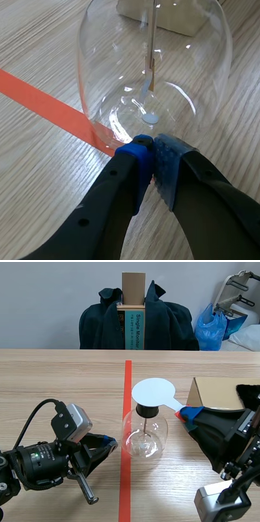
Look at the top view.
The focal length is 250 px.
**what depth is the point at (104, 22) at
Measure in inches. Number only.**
10.7

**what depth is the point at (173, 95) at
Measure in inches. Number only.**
8.2

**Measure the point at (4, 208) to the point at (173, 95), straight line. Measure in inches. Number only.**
5.8

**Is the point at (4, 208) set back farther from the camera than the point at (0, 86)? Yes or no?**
No.

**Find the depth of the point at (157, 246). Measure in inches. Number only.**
5.7

